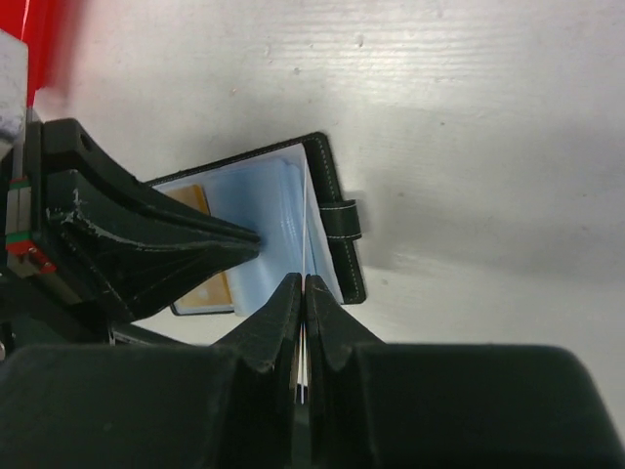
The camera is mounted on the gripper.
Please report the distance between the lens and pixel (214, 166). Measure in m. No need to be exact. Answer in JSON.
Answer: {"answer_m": 0.25}
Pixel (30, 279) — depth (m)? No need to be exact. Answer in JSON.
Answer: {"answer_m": 0.14}
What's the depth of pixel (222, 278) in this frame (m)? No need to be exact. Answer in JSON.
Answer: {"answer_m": 0.26}
